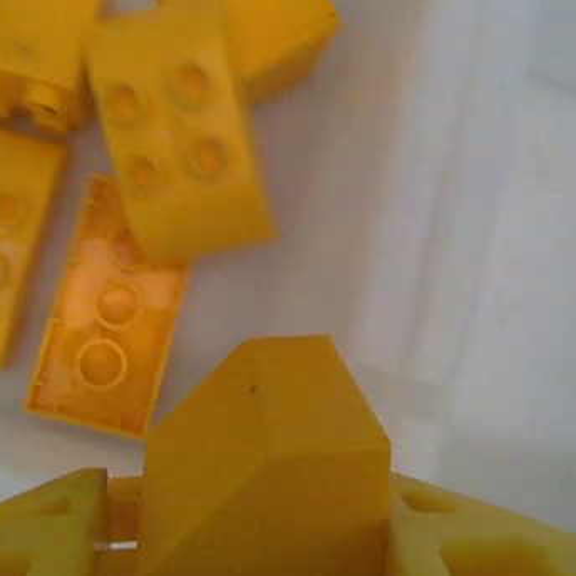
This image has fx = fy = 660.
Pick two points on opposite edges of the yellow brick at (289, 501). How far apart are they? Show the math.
Physical size: about 3.0 cm
Endpoints: (143, 501), (392, 501)
Size in the image = 392 - 143 = 249 px
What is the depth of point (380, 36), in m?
0.150
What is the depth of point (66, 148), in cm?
16.9
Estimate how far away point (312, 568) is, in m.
0.073
